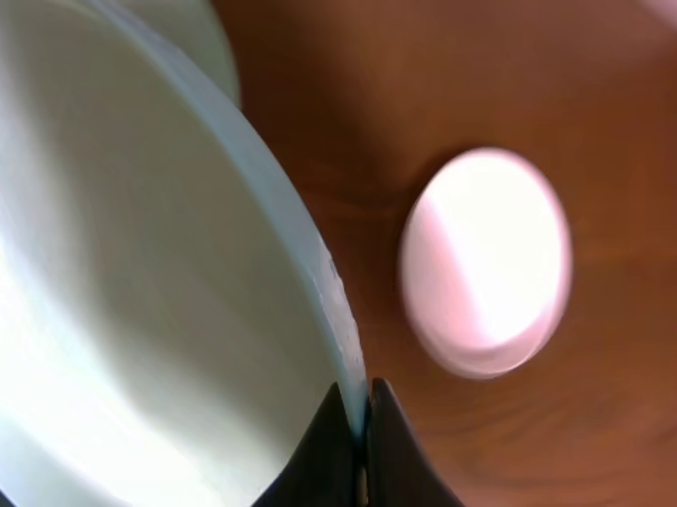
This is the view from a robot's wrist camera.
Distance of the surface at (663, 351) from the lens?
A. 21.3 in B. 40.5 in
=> A
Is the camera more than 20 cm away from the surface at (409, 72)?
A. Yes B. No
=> A
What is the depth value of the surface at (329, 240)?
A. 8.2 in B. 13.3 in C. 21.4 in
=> B
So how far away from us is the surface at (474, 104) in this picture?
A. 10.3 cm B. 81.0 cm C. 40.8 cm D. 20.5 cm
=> C
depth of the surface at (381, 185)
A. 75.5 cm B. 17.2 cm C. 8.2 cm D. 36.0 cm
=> D
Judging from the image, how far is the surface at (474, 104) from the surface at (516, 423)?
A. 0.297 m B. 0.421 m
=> A
